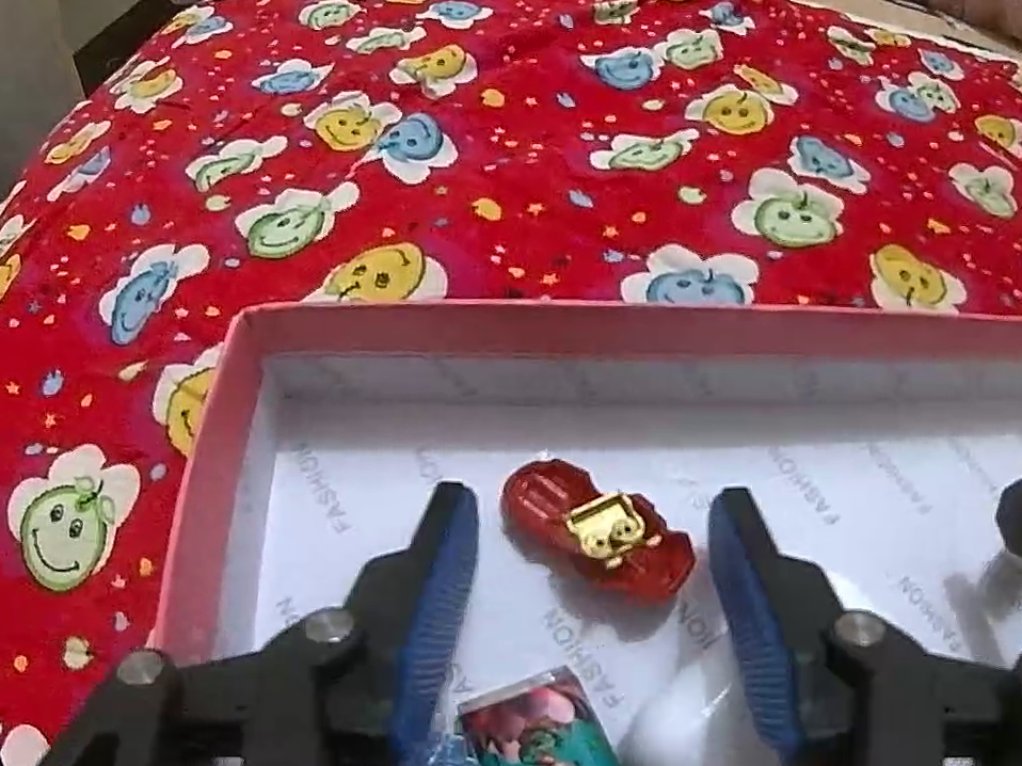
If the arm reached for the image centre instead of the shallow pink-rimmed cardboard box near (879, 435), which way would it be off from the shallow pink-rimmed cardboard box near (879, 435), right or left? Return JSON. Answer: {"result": "left"}
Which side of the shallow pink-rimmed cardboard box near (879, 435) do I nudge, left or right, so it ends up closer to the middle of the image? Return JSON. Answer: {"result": "right"}
